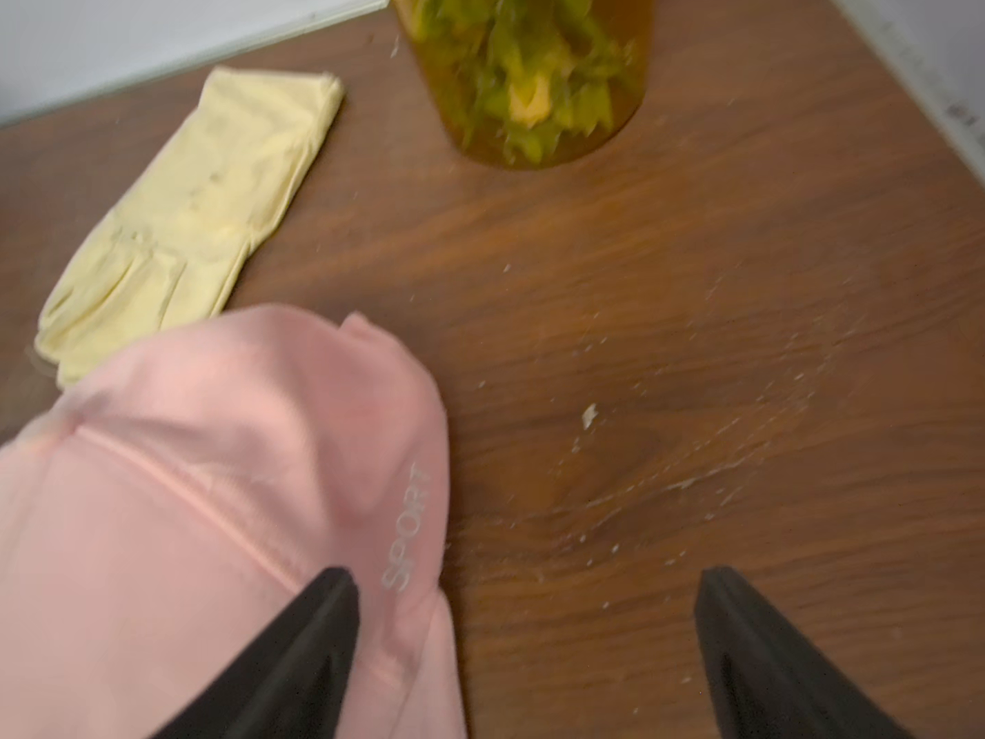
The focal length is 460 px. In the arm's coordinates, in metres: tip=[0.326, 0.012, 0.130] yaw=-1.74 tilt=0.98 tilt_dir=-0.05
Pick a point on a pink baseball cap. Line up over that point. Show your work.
Pink baseball cap: pixel (237, 461)
Going straight down, the gripper lands at: (553, 598)
Offset right in the image ≈ -0.089 m
Offset up in the image ≈ 0.033 m
Image right, in the arm's axes = (cos(yaw), sin(yaw)) = (cos(-1.74), sin(-1.74)) = (-0.168, -0.986)
Image up, in the arm's axes = (-sin(yaw), cos(yaw)) = (0.986, -0.168)
Move = offset right × image right + offset up × image up = -0.089 × (-0.168, -0.986) + 0.033 × (0.986, -0.168) = (0.047, 0.082) m
Target = tip + move = (0.326, 0.012) + (0.047, 0.082) = (0.373, 0.094) m
Length of the move = √(0.047² + 0.082²) = 0.095 m
Lined up to begin with (within 0.02 m)? 0.095 ≥ 0.02, so no
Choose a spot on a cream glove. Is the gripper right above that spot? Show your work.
Cream glove: pixel (150, 274)
Going straight down, the gripper lands at: (553, 598)
Offset right in the image ≈ -0.251 m
Offset up in the image ≈ 0.167 m
Image right, in the arm's axes = (cos(yaw), sin(yaw)) = (cos(-1.74), sin(-1.74)) = (-0.168, -0.986)
Image up, in the arm's axes = (-sin(yaw), cos(yaw)) = (0.986, -0.168)
Move = offset right × image right + offset up × image up = -0.251 × (-0.168, -0.986) + 0.167 × (0.986, -0.168) = (0.207, 0.219) m
Target = tip + move = (0.326, 0.012) + (0.207, 0.219) = (0.533, 0.231) m
Length of the move = √(0.207² + 0.219²) = 0.301 m
Lined up (within 0.02 m)? 0.301 ≥ 0.02, so no
